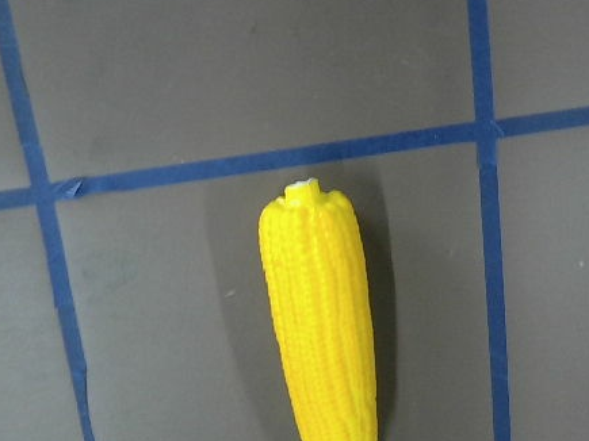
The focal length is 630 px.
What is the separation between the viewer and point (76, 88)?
12.56 inches

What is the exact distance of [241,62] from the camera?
12.66 inches

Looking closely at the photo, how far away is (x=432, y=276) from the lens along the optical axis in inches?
13.76

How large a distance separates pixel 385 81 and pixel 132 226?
15.3 centimetres

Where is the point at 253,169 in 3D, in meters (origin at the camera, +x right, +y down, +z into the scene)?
(-0.022, -0.027, 0.332)

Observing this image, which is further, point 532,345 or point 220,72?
point 532,345

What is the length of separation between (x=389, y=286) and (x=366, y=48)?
0.128 meters

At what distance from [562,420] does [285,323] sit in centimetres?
18.5

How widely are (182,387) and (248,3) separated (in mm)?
212

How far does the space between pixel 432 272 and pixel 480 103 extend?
93mm

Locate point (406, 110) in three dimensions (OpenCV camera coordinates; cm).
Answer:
(5.8, -5.7, 33.1)

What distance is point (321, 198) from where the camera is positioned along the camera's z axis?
307 mm

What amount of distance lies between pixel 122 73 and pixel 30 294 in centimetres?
13.0

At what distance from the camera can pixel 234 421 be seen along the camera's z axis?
0.361m

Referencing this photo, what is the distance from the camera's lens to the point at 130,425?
358mm

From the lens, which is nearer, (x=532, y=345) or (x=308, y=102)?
(x=308, y=102)

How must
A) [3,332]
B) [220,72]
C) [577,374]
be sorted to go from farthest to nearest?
[577,374] > [3,332] > [220,72]

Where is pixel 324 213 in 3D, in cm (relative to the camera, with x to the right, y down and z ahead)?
(1.4, -0.3, 29.9)

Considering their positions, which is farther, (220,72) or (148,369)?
(148,369)

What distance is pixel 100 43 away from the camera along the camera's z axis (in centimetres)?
31.6

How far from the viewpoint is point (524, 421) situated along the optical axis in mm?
371

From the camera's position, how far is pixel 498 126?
335 millimetres

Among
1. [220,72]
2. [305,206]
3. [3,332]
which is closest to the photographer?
[305,206]
